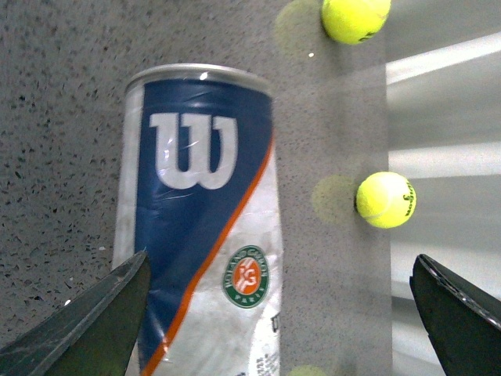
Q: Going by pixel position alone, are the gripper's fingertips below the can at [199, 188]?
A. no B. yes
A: B. yes
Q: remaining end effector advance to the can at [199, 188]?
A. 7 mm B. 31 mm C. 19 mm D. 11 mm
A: B. 31 mm
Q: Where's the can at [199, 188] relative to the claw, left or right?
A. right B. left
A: B. left
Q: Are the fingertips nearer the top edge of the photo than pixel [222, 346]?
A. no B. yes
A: B. yes
